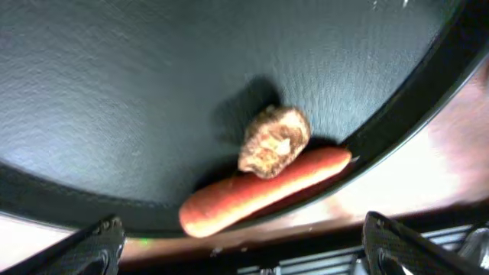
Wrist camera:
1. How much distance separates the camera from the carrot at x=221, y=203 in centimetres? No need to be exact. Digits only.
18
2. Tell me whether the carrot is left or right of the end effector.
left
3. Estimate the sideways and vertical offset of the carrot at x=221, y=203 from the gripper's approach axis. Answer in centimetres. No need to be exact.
2 to the left, 5 down
